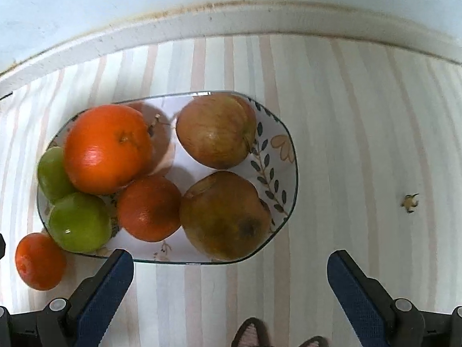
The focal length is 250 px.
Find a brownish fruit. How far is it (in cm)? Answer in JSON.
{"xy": [225, 220], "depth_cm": 16.2}
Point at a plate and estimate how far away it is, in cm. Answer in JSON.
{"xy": [270, 168], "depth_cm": 22.3}
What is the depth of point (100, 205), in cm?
19.5
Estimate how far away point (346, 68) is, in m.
0.26
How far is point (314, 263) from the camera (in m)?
0.21
